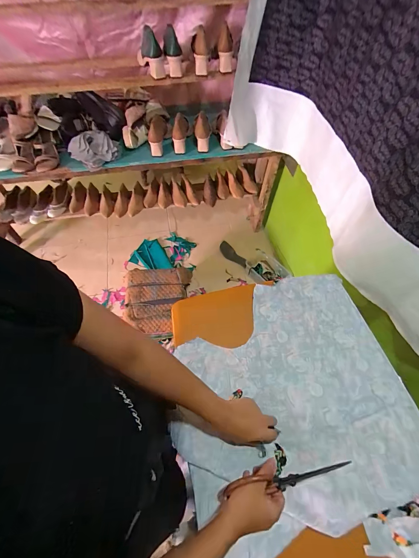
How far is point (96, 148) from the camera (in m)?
1.057
